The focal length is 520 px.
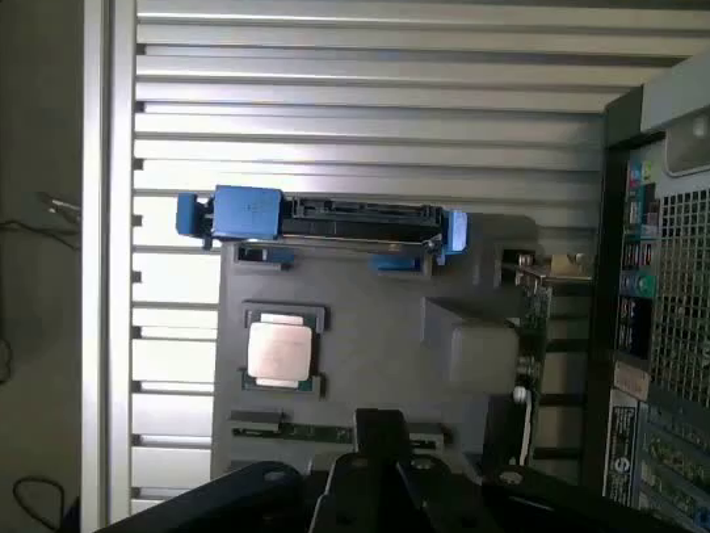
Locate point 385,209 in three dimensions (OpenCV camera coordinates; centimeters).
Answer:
(1.2, -2.3, 21.0)

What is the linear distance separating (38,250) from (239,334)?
3.537ft

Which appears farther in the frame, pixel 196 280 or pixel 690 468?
pixel 196 280

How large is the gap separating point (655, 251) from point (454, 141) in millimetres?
145

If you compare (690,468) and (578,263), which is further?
(690,468)

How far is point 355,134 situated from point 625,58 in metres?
0.194

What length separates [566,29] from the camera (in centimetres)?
36.6

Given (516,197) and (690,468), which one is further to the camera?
(516,197)

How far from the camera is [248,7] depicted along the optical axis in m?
0.364

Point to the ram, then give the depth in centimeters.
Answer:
(297, 431), 35.8 centimeters

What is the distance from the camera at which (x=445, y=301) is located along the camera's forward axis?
35.9 centimetres

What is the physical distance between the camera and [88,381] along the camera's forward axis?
366mm

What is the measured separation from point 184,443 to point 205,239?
0.682 ft

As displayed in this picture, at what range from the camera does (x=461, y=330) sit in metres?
0.222

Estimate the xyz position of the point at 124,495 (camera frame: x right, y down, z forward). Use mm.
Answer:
(-171, 170, 369)

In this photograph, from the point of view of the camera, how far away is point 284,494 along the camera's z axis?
97 mm

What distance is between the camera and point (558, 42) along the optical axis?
366mm

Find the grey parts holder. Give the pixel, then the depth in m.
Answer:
[364, 315], 0.359 m

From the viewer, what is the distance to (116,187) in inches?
14.38
